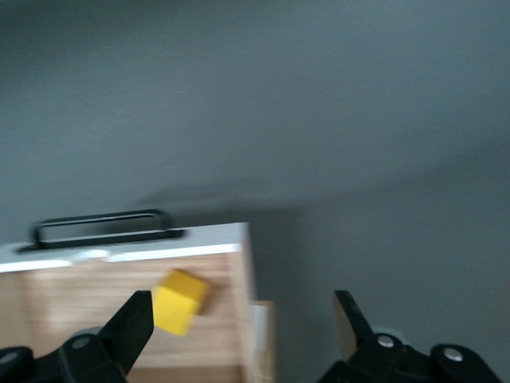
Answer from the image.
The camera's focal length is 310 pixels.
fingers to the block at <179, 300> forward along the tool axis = 7.3 inches
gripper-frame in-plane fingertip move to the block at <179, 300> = 3.0 inches to the left, then 3.4 inches down
